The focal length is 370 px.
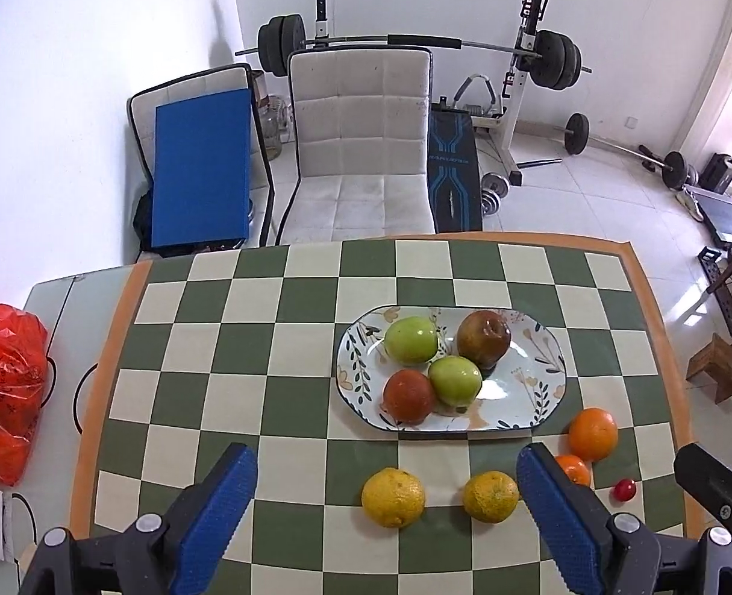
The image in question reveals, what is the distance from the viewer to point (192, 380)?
43.5cm

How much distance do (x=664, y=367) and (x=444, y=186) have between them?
1.26 m

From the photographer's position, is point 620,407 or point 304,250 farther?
point 304,250

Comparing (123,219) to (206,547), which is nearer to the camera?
(206,547)

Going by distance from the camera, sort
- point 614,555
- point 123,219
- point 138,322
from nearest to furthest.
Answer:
point 614,555
point 138,322
point 123,219

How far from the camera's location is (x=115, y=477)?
0.36 meters

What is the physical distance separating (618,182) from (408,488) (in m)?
2.42

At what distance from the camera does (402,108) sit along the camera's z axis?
3.169 feet

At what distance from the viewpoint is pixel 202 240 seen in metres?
0.94

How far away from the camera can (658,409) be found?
1.253 ft

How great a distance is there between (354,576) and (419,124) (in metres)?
1.07

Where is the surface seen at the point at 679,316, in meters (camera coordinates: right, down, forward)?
(1.506, 0.036, 1.312)

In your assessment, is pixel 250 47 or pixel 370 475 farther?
pixel 250 47

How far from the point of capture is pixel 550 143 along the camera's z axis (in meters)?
2.09

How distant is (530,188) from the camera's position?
177.8 centimetres

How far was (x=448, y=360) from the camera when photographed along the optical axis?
384 millimetres

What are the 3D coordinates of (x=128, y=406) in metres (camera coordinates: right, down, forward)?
(-0.328, 0.137, 0.414)

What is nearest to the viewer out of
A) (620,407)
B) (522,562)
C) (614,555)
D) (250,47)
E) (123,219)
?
(614,555)

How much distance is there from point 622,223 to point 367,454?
1991 millimetres

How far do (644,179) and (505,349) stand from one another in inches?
99.67

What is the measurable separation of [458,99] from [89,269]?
6.460 feet

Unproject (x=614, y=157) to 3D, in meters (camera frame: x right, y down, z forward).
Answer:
(1.748, -1.078, 2.083)

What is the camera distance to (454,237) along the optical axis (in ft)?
1.84
